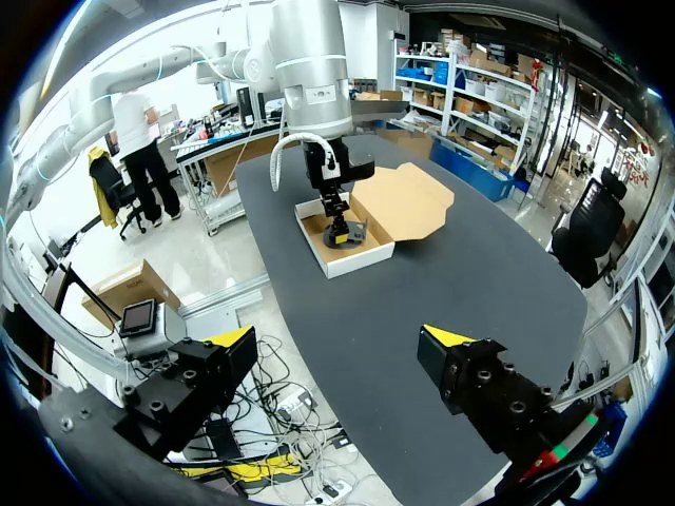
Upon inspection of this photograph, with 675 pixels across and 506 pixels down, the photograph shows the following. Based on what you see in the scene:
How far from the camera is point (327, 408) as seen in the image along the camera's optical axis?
0.82 m

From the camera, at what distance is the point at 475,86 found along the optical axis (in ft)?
5.70

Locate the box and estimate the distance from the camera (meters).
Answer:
(353, 258), 0.398 meters

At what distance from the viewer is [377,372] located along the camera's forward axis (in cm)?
29.0

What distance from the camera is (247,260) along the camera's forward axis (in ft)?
4.69

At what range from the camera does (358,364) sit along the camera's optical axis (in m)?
0.30

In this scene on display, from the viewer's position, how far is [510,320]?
325 millimetres

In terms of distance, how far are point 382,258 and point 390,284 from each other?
0.194 feet

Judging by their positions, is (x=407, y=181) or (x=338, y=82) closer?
(x=338, y=82)

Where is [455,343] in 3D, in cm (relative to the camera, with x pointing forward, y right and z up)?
(8.6, 5.2, -4.1)

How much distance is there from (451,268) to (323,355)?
0.30 meters

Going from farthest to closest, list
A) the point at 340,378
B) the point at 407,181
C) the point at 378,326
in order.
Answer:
the point at 407,181 → the point at 378,326 → the point at 340,378

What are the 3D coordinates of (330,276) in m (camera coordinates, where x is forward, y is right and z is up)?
(0.403, -0.017, -0.042)

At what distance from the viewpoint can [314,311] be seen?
14.29 inches

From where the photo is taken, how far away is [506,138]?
1.73m

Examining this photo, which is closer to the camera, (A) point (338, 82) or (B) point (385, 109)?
(A) point (338, 82)

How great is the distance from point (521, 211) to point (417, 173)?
235.9cm

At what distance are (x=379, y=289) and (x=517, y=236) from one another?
1.532ft
